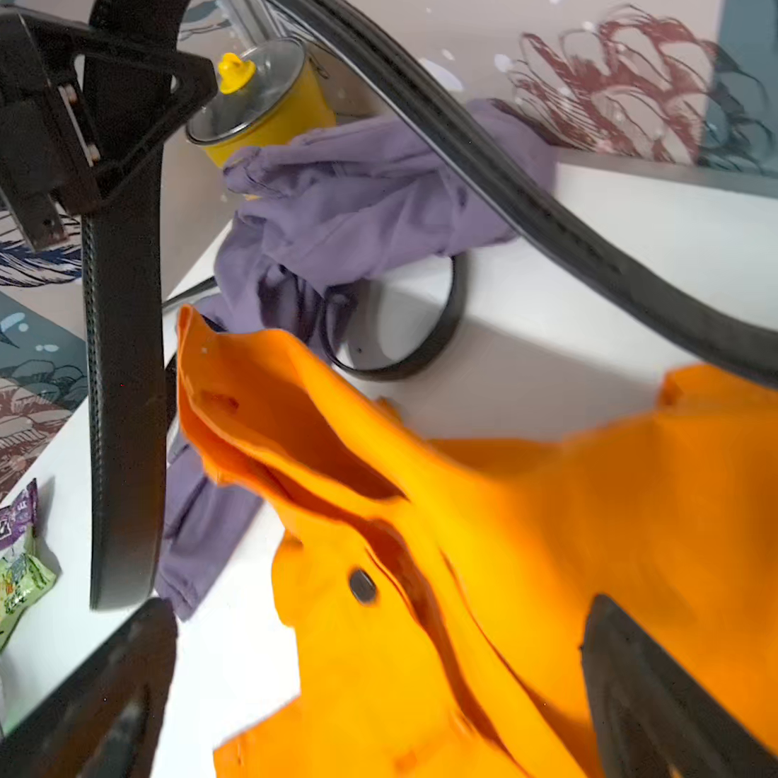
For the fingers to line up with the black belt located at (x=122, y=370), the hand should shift 12 cm to the left.
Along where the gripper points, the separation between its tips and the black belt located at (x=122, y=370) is 13 cm.
